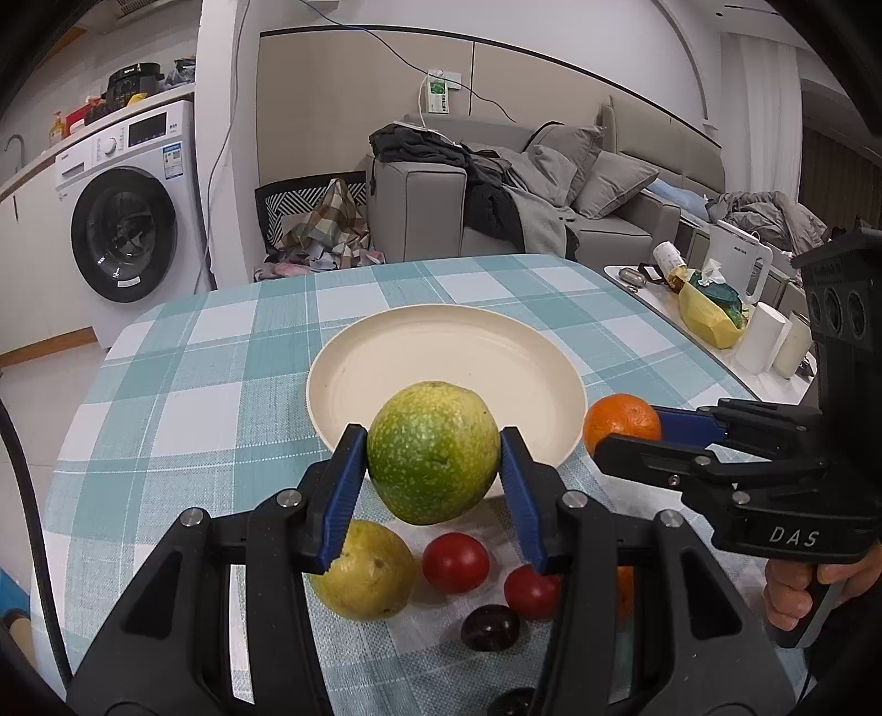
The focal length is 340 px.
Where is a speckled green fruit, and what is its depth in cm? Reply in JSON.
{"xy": [433, 441], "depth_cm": 9.7}
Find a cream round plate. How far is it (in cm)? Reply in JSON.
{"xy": [491, 354], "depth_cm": 29.1}
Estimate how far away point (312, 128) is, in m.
1.249
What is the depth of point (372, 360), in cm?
27.3
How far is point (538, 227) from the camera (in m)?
1.000
